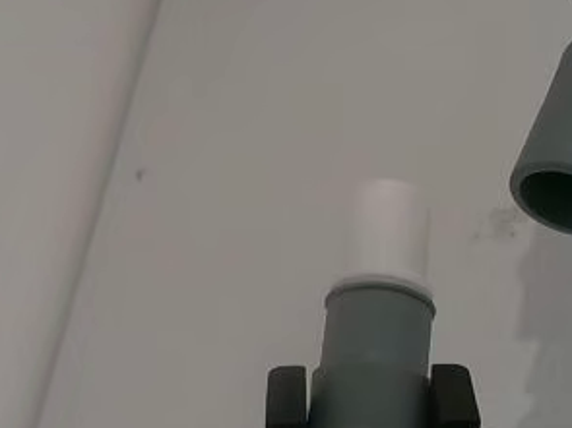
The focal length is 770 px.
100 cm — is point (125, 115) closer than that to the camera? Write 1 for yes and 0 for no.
1
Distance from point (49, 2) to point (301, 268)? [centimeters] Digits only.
28.0
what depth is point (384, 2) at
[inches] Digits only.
16.7
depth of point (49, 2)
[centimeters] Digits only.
53.6
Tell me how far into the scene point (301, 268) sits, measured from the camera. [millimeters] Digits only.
380
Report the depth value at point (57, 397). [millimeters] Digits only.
453
